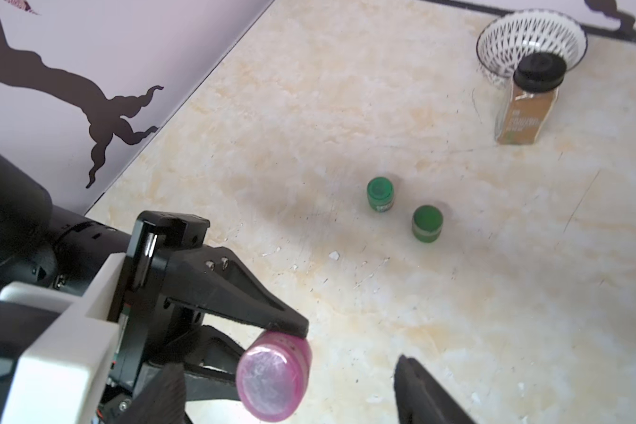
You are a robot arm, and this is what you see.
To get the ground cinnamon jar to the horizontal middle of the wrist-camera image, which way does it need to be moved sideways? Return JSON.
Answer: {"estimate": "left"}
The ground cinnamon jar is where the magenta lid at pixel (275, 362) has to end up. Which way does it move, left or right? Return JSON.
Answer: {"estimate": "right"}
Imagine the robot picked up the ground cinnamon jar and placed it at the magenta lid. Would it have moved the object closer to the camera or farther from the camera? Return JSON.
Answer: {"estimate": "closer"}
quick one: in the image, would the magenta lid go down or up to get to the ground cinnamon jar? Return JSON.
Answer: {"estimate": "up"}
